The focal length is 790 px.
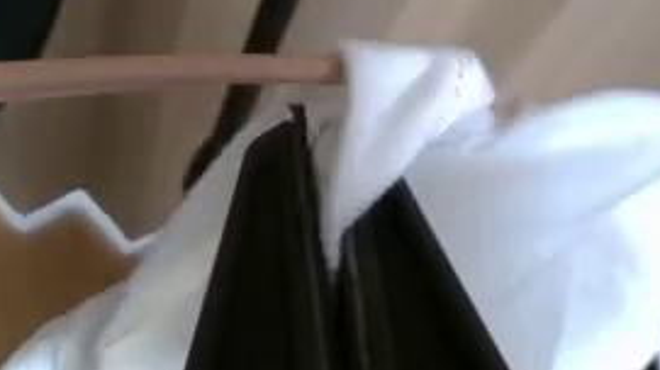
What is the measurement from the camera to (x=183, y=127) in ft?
3.566

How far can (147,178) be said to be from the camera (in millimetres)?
1194

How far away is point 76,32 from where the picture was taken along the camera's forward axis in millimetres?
963

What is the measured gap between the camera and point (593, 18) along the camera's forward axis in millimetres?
865
